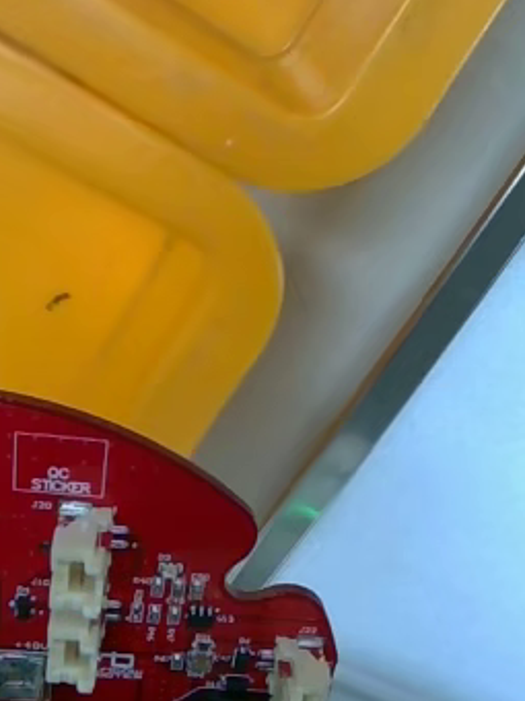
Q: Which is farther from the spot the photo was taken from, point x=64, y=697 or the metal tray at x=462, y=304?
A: That would be the metal tray at x=462, y=304.
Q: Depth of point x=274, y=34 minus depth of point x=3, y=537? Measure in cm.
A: Point x=274, y=34 sits 11.0 cm further back.
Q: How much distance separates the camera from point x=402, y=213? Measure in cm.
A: 22.8 cm, roughly.
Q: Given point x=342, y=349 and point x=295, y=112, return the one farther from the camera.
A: Point x=342, y=349, by depth.
